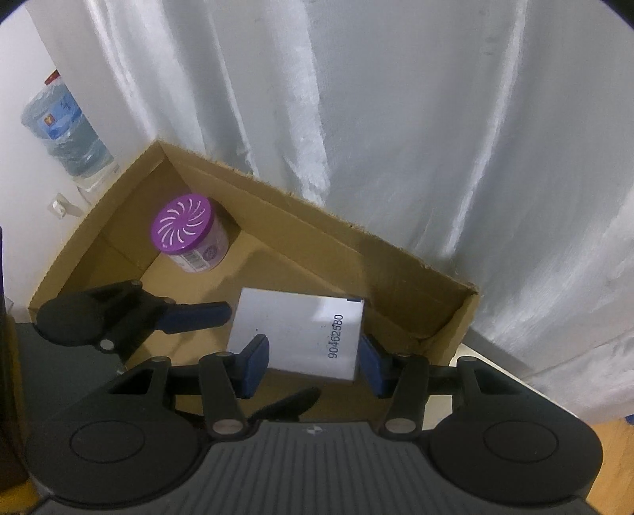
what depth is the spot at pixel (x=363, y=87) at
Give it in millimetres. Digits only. 211
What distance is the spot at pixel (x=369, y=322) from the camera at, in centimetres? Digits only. 24.6
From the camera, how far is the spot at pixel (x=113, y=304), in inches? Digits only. 5.6
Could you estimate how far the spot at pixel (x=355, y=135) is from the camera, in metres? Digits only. 0.253
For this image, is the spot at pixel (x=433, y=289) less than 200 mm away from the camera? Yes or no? Yes
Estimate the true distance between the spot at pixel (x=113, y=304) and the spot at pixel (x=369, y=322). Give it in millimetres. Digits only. 194
